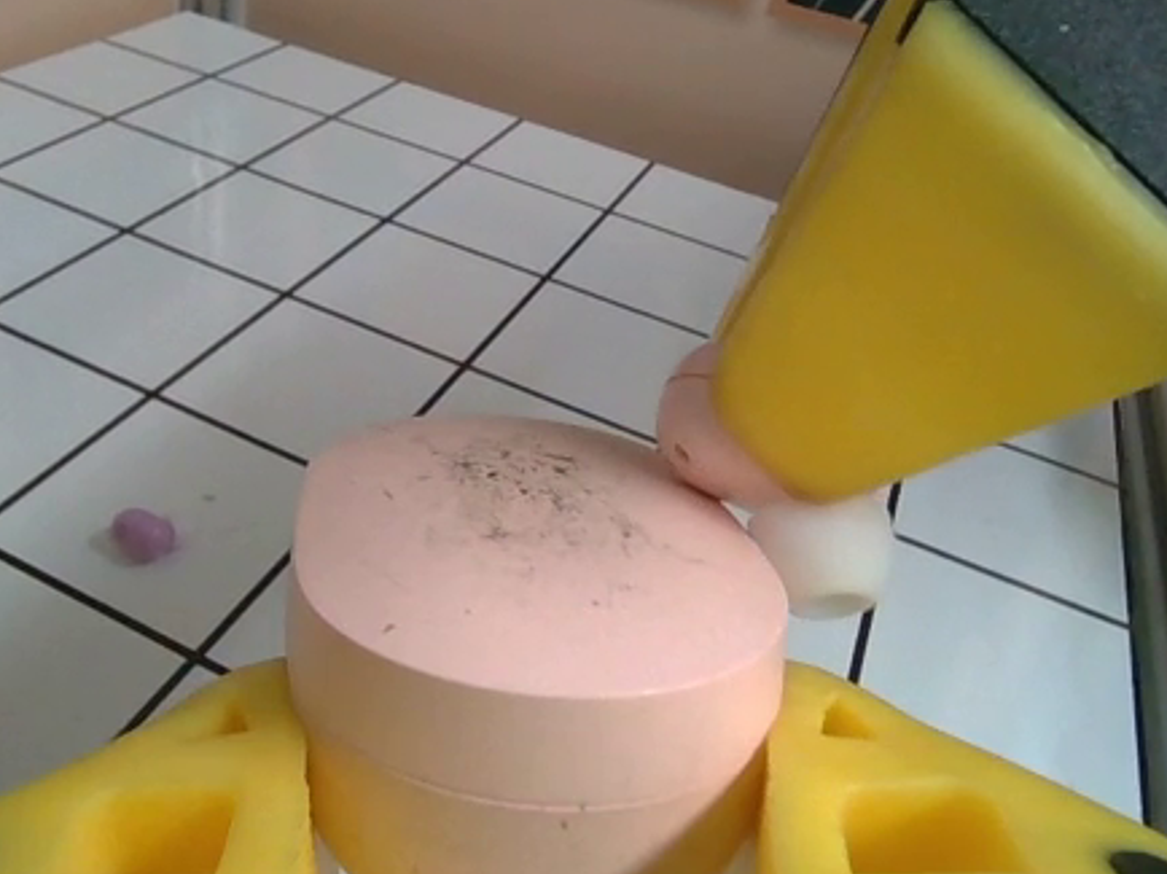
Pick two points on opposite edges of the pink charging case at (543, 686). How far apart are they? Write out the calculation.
True span: about 3.4 cm
Opposite edges: (292, 668), (777, 704)
Span in pixels = sqrt((777 - 292)^2 + (704 - 668)^2) = 486 px
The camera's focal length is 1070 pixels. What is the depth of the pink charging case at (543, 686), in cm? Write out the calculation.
Depth = focal length * true span / span in pixels = 1070 * 3.4 / 486 = 7.5 cm
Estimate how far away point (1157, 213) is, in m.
0.077
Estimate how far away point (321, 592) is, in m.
0.076
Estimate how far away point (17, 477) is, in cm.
40.0
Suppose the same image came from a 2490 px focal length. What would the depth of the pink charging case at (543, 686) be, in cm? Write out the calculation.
Depth = focal length * true span / span in pixels = 2490 * 3.4 / 486 = 17.4 cm
